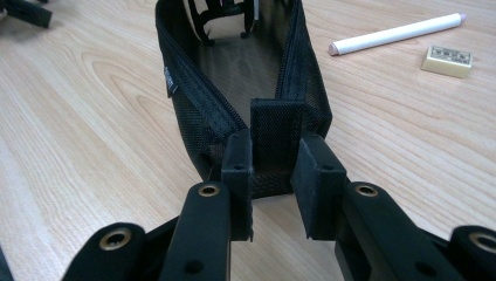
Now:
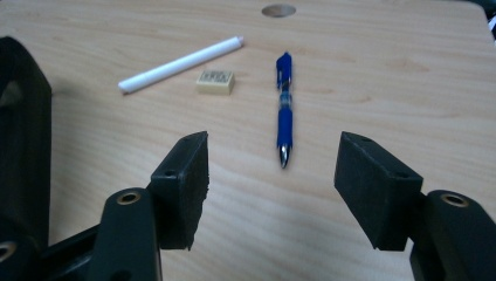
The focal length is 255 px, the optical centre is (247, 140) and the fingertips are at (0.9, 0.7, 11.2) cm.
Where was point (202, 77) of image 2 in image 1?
[434, 53]
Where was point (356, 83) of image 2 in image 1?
out of view
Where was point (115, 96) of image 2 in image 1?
[322, 55]
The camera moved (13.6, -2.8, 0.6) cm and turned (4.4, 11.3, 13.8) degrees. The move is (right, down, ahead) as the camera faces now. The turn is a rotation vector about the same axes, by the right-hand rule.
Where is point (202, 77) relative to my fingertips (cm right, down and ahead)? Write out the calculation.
In image 1: (434, 53)
Lens distortion: small
Without the rotation = (434, 53) rotated by (-4.4, -11.3, -13.8) degrees = (343, 51)
Disparity in x = 343 - 202 = 141 px
Pixels from centre = 343 - 247 = 96 px
Depth = (focal length × move right - pixels from centre × move ahead) / disparity = (255 × 13.6 - 96 × 0.6) / 141 = (3468 - 57.6) / 141 = 3410.4 / 141 = 24.2 cm
Right of the camera = (x - centre x) × depth / focal length = (202 - 247) × 24.2 / 255 = -4.3 cm
Down from the camera = (y - centre y) × depth / focal length = (77 - 140) × 24.2 / 255 = -6.0 cm
From the fingertips = (right, down, depth) - fingertips = (-4.3, -6.0, 24.2) - (0.9, 0.7, 11.2) = (-5.2, -6.7, 13.0) cm
Between the fingers? no
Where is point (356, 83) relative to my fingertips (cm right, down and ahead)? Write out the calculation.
In image 1: out of view, so can't triangulate
Estimated depth ≈ 23.7 cm
Right of the camera = (x - centre x) × depth / focal length = (356 - 247) × 23.7 / 255 = 10.1 cm
Down from the camera = (y - centre y) × depth / focal length = (83 - 140) × 23.7 / 255 = -5.3 cm
From the fingertips = (right, down, depth) - fingertips = (10.1, -5.3, 23.7) - (0.9, 0.7, 11.2) = (9.2, -6.0, 12.5) cm
Between the fingers? no
